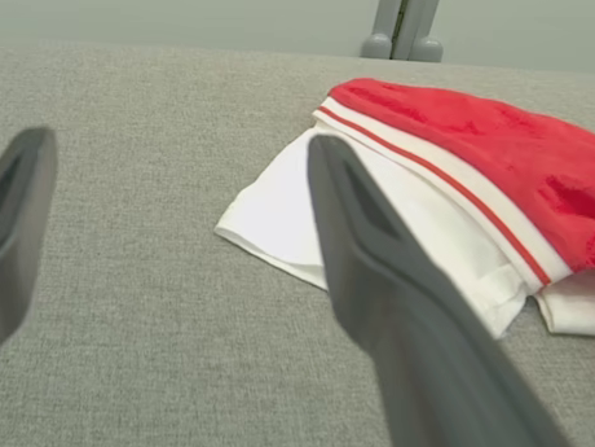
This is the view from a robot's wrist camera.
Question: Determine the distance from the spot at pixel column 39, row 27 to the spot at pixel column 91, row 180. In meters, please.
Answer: Around 0.572 m.

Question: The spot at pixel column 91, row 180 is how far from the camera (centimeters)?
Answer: I'd estimate 30.6 cm.

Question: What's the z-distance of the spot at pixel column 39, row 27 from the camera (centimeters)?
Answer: About 76.9 cm.

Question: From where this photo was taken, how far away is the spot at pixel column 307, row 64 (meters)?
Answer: 0.467 m from the camera.

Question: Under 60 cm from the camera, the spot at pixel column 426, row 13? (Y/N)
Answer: N

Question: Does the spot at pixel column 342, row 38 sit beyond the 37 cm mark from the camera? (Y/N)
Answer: Y

